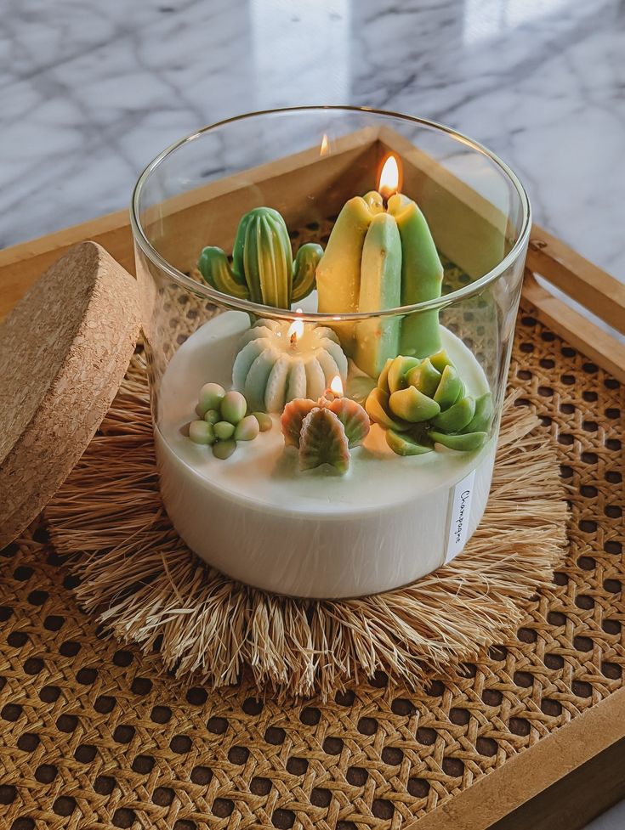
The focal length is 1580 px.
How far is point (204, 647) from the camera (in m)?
0.53
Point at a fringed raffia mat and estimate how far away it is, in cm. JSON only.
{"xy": [297, 628], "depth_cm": 54.1}
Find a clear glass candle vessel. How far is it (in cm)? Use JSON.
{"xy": [342, 328], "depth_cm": 50.5}
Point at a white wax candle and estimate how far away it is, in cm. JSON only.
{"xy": [311, 503], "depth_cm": 51.4}
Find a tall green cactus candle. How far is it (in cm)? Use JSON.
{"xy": [381, 277], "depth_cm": 53.4}
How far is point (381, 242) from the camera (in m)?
0.53
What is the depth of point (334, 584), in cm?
53.9
